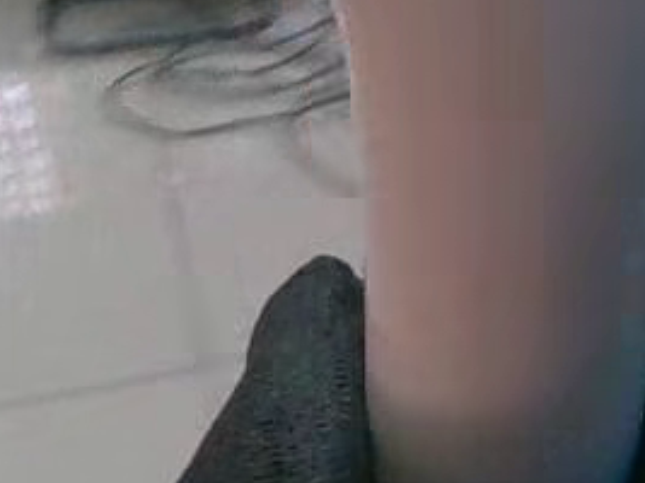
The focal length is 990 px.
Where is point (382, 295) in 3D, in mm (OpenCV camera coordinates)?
(4, 4, 63)

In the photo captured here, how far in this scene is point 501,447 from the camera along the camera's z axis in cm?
6.2

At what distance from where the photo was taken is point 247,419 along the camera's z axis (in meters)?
0.067

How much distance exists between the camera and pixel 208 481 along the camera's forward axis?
2.51 inches

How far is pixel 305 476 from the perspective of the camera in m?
0.061

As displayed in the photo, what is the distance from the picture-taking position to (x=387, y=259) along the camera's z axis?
2.40 inches

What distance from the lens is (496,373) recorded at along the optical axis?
60 mm

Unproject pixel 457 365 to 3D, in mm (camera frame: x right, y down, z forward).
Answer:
(8, 8, 60)

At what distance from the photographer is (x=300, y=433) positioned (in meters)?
0.064

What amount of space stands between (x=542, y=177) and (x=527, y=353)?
11mm

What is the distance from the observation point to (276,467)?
0.062m

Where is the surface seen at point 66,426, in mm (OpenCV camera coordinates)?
(-237, 174, 942)

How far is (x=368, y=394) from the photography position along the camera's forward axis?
0.068 m
